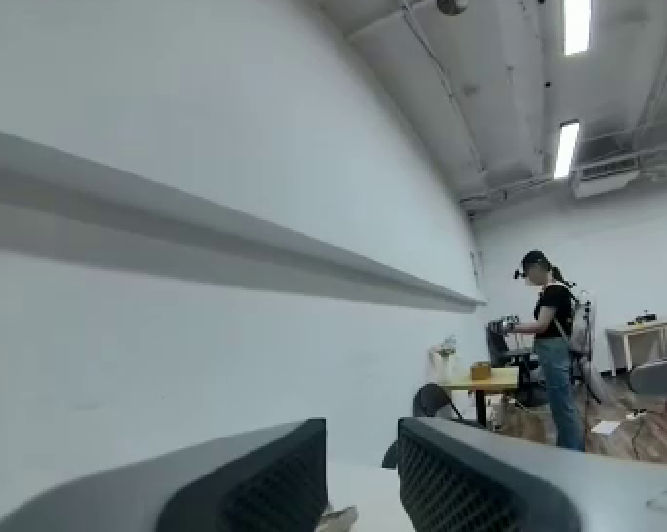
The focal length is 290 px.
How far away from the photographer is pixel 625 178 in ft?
10.296

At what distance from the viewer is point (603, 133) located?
294.5 cm

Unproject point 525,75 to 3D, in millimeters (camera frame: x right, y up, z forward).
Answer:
(1807, 1888, 2211)

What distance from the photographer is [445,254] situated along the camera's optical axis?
256.4cm

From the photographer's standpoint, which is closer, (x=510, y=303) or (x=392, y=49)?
(x=392, y=49)

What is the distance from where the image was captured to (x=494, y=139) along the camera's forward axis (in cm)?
317.9

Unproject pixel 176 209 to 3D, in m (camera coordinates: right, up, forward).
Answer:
(-0.393, 0.142, 0.695)

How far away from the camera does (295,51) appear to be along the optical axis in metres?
1.161

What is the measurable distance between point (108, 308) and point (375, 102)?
1.986 m

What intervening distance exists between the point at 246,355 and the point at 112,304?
397 millimetres

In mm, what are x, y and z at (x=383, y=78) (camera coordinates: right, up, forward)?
(384, 1561, 2189)

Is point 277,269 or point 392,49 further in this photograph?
point 392,49

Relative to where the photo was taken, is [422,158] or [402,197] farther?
[422,158]

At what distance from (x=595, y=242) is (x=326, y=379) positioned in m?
5.050

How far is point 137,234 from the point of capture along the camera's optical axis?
0.662 metres

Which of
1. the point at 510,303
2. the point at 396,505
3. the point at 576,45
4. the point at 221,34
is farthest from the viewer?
the point at 510,303

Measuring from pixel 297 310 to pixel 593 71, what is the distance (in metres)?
3.757

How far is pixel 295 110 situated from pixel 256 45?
0.284 m

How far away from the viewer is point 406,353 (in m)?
1.762

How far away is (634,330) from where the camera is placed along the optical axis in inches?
100.81

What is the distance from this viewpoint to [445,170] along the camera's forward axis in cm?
356.5

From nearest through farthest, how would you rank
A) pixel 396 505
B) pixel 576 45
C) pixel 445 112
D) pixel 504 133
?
pixel 396 505, pixel 576 45, pixel 445 112, pixel 504 133

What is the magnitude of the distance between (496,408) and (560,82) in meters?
3.632
